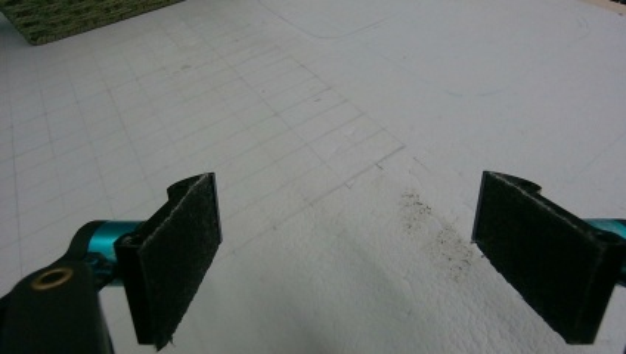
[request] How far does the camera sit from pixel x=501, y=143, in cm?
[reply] 20
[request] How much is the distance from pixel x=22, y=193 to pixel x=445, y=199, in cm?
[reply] 25
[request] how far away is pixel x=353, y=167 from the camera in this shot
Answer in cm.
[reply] 19
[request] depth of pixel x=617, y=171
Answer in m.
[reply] 0.18
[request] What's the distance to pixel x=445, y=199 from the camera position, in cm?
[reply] 17
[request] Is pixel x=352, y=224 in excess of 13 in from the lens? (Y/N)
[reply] N
